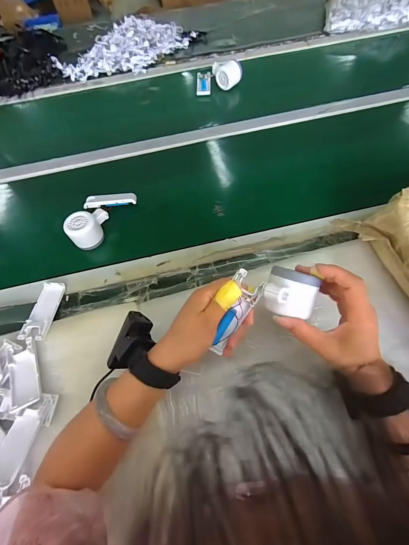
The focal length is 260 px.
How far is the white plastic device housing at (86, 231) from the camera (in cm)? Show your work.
Edges: (64, 220), (107, 220)
Real size ≈ 8.3 cm
Size in the image = 107 - 64 = 43 px
Distance = focal length × real size / size in the image = 260 × 8.3 / 43 = 50.2 cm
